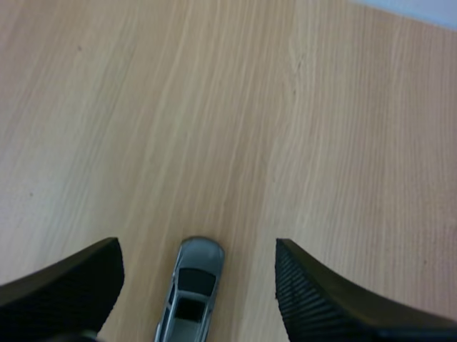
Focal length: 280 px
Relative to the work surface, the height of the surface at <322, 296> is four inches.
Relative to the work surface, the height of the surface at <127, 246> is zero inches.
